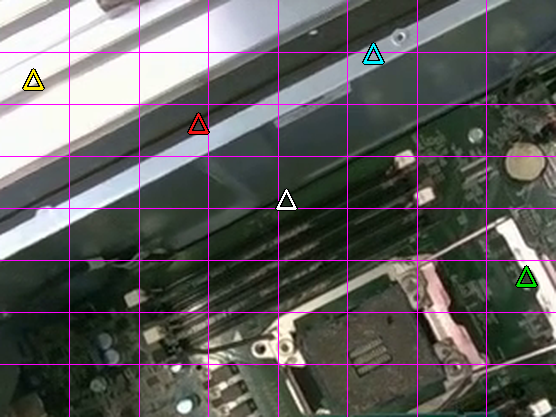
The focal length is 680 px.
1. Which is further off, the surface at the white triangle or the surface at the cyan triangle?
surface at the white triangle
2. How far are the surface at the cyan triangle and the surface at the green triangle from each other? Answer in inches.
7.0
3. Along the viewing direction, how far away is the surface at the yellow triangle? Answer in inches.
15.9
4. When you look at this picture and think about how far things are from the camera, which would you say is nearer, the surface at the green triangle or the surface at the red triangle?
surface at the red triangle
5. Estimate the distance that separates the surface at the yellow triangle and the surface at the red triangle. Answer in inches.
9.3
